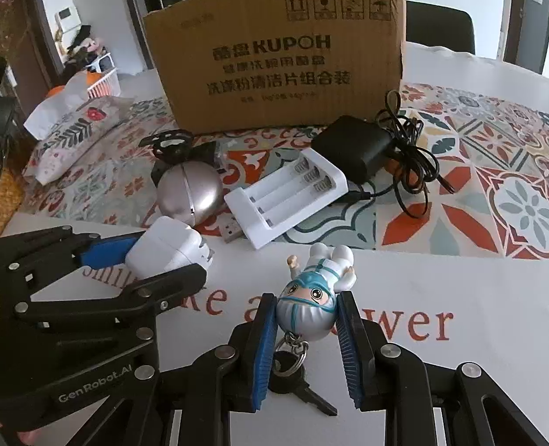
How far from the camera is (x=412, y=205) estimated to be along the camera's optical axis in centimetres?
17.0

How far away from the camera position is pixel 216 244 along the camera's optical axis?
181mm

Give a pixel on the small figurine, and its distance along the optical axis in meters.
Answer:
[313, 298], 0.101 meters

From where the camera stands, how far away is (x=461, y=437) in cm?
3.9

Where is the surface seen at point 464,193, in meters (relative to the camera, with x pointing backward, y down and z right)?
(-0.169, -0.024, 0.143)

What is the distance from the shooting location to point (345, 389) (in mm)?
109

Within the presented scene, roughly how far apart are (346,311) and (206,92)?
233 millimetres

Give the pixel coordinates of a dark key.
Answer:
(297, 381)

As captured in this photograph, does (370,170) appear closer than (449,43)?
Yes

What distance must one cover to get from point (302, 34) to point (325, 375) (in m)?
0.23

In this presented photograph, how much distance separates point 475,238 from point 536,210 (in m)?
0.08

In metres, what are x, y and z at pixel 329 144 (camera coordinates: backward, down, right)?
(-0.189, -0.058, 0.039)

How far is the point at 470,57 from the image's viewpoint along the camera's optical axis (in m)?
0.41

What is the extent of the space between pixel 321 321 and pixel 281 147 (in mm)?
176

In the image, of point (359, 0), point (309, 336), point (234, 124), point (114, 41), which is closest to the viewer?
point (309, 336)

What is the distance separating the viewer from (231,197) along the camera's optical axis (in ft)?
0.60

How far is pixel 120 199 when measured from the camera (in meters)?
0.24

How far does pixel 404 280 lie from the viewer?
138 millimetres

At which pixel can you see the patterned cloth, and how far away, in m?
(521,201), 0.152 m

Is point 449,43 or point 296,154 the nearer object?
point 296,154
